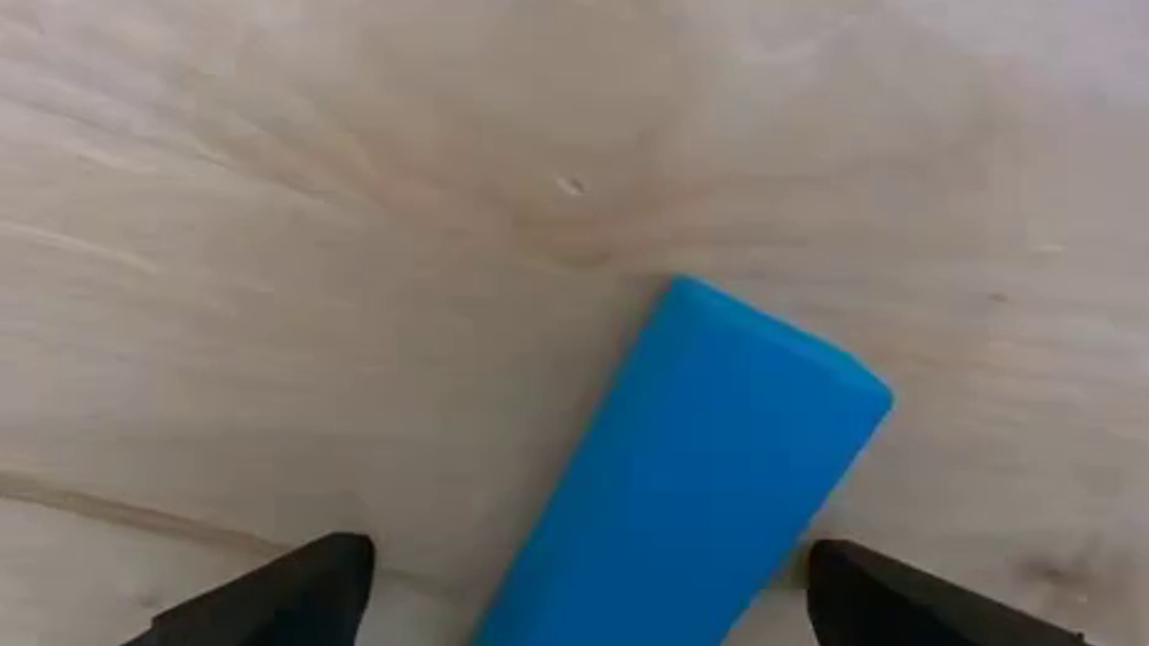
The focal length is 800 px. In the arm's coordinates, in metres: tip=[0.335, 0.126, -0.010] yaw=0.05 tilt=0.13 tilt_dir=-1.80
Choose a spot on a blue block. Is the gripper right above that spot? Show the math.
Blue block: pixel (662, 545)
Spot straight below the gripper: (594, 562)
Error right in the picture ~ 0.006 m
Error up in the picture ~ 0.014 m
Picture right, in the arm's axes = (cos(yaw), sin(yaw)) = (cos(0.05), sin(0.05)) = (0.999, 0.050)
Picture up, in the arm's axes = (-sin(yaw), cos(yaw)) = (-0.050, 0.999)
Move = error right * picture right + error up * picture up = 0.006 * (0.999, 0.050) + 0.014 * (-0.050, 0.999) = (0.005, 0.014) m
New position = tip + move = (0.335, 0.126) + (0.005, 0.014) = (0.340, 0.140) m
Length of the move = sqrt(0.005**2 + 0.014**2) = 0.015 m
Lined up (within 0.02 m)? 0.015 < 0.02, so yes
